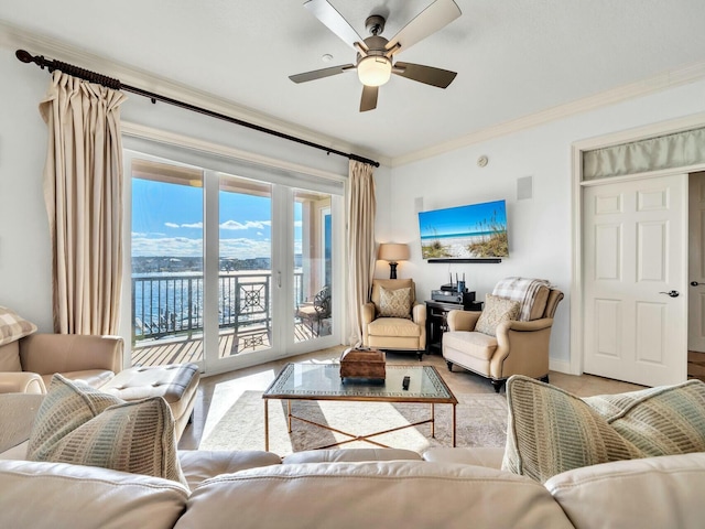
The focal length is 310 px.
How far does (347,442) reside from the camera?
6.13 ft

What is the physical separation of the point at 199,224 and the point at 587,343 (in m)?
4.06

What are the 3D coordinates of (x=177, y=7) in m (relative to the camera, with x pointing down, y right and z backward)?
(-1.57, -1.07, -1.91)

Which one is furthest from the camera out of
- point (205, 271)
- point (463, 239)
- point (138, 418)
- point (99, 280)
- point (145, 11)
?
point (463, 239)

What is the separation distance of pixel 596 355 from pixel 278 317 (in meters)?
3.35

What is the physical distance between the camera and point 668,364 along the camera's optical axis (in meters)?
2.74

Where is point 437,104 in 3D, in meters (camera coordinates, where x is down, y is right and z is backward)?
(-1.58, 0.84, -3.08)

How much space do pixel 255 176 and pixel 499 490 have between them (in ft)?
11.4

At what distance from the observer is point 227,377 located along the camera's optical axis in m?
3.06

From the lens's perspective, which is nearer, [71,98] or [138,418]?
[138,418]

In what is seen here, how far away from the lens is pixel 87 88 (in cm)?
232

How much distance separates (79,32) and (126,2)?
546 millimetres

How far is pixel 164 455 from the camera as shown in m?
0.61

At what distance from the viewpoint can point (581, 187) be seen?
10.3ft

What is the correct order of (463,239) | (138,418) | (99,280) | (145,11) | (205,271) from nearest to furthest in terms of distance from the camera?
(138,418), (145,11), (99,280), (205,271), (463,239)

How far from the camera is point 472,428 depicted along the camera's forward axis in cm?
212

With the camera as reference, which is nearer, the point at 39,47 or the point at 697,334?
the point at 39,47

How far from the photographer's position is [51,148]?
7.22 ft

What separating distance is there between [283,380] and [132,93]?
2621mm

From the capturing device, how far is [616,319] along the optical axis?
9.89 ft

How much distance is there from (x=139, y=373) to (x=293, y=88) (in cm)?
255

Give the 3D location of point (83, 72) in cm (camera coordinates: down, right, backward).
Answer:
(-140, -196, -227)

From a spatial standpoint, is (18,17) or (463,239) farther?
(463,239)
